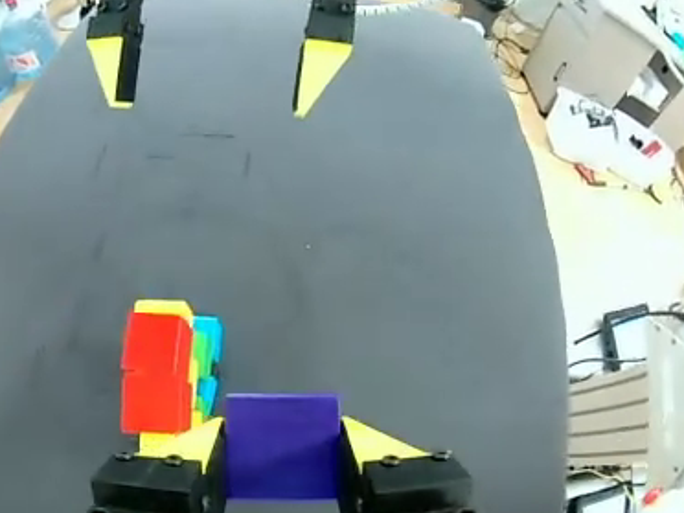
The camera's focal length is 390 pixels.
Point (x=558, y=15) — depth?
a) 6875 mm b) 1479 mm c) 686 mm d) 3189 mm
b) 1479 mm
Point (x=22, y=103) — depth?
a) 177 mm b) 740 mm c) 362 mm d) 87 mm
c) 362 mm
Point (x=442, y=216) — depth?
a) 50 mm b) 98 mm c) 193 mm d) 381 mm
d) 381 mm
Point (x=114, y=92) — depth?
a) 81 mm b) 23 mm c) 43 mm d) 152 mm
d) 152 mm
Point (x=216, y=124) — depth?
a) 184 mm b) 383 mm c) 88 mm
b) 383 mm
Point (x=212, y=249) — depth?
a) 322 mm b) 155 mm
a) 322 mm
